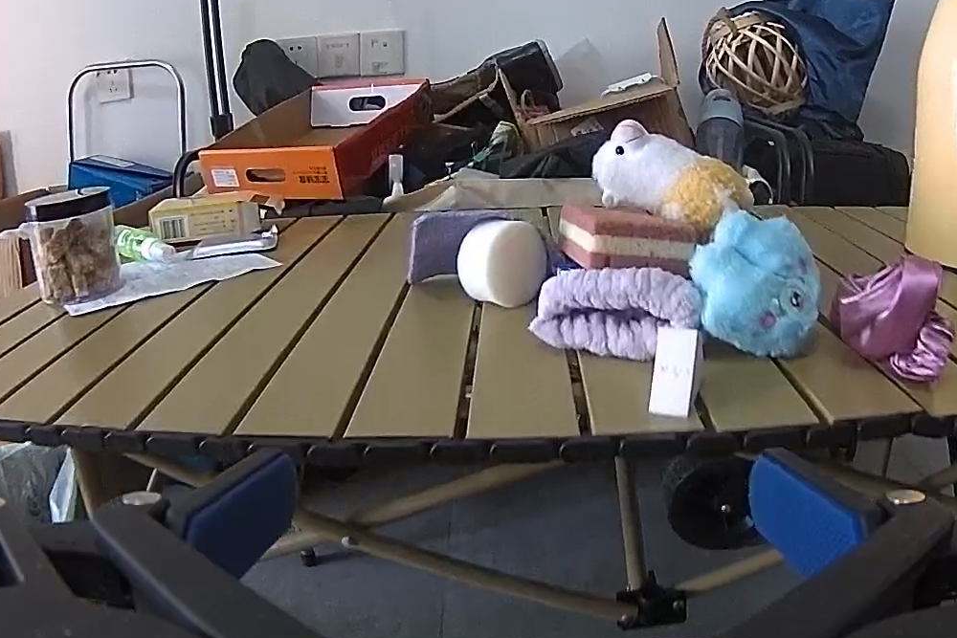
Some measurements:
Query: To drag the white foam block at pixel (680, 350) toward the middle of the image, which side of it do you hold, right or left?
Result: left
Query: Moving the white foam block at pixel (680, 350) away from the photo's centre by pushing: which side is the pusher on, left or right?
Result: left
